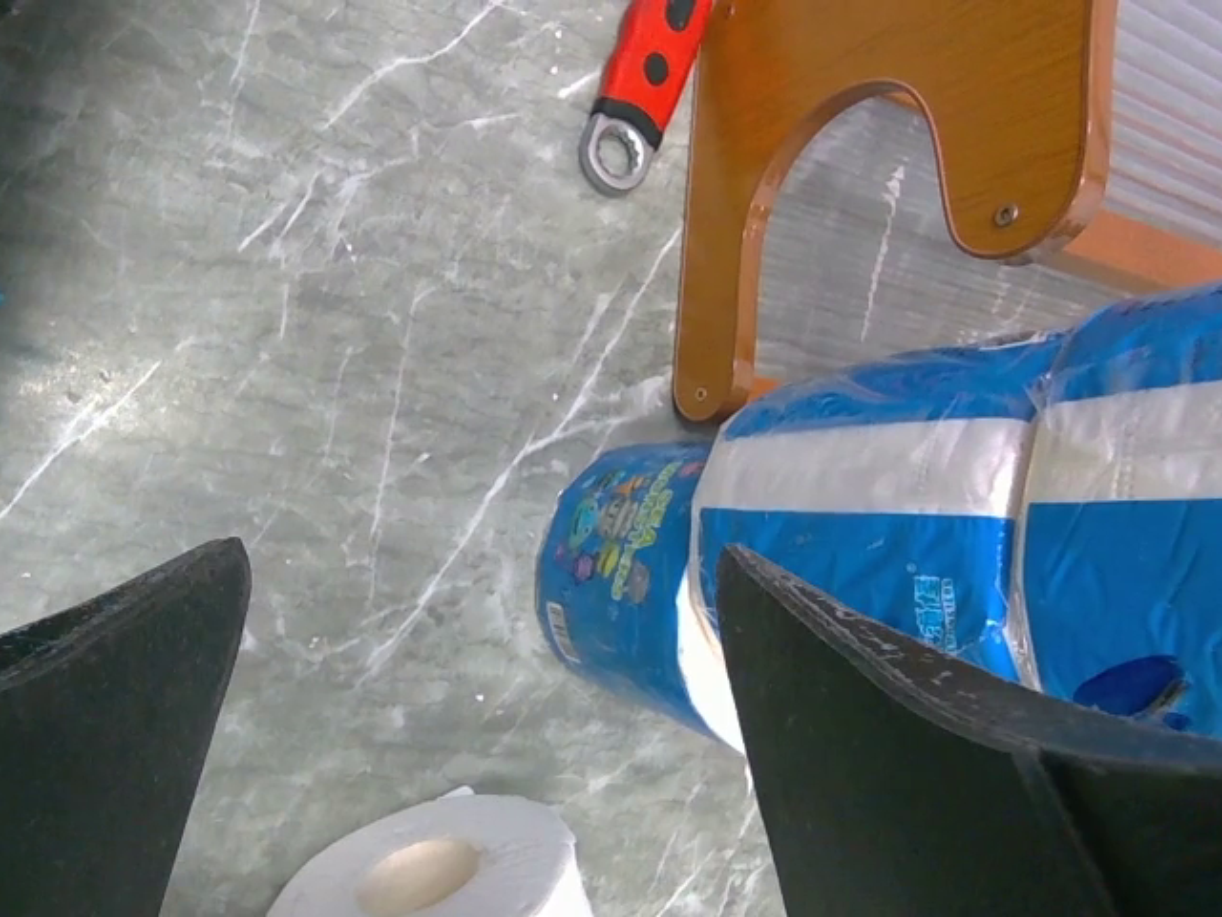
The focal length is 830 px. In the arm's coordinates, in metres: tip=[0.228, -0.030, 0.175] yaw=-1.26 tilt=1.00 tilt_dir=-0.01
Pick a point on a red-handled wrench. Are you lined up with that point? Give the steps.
Red-handled wrench: pixel (640, 71)
Where the gripper would land, going straight down: (293, 526)
Offset right in the picture ≈ 0.136 m
Offset up in the picture ≈ 0.191 m
Picture right, in the arm's axes = (cos(yaw), sin(yaw)) = (cos(-1.26), sin(-1.26)) = (0.306, -0.952)
Picture up, in the arm's axes = (-sin(yaw), cos(yaw)) = (0.952, 0.306)
Move = offset right · picture right + offset up · picture up = 0.136 · (0.306, -0.952) + 0.191 · (0.952, 0.306) = (0.223, -0.071) m
Goal = tip + move = (0.228, -0.030) + (0.223, -0.071) = (0.451, -0.101) m
Distance to move = √(0.223² + (-0.071)²) = 0.234 m
Lined up (within 0.02 m)? 0.234 ≥ 0.02, so no
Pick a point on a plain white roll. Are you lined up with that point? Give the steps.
Plain white roll: pixel (470, 854)
Where the gripper would land, going straight down: (293, 526)
Offset right in the picture ≈ 0.051 m
Offset up in the picture ≈ -0.108 m
Picture right, in the arm's axes = (cos(yaw), sin(yaw)) = (cos(-1.26), sin(-1.26)) = (0.306, -0.952)
Picture up, in the arm's axes = (-sin(yaw), cos(yaw)) = (0.952, 0.306)
Move = offset right · picture right + offset up · picture up = 0.051 · (0.306, -0.952) + (-0.108) · (0.952, 0.306) = (-0.087, -0.082) m
Goal = tip + move = (0.228, -0.030) + (-0.087, -0.082) = (0.141, -0.112) m
Distance to move = √((-0.087)² + (-0.082)²) = 0.120 m
Lined up (within 0.02 m)? 0.120 ≥ 0.02, so no
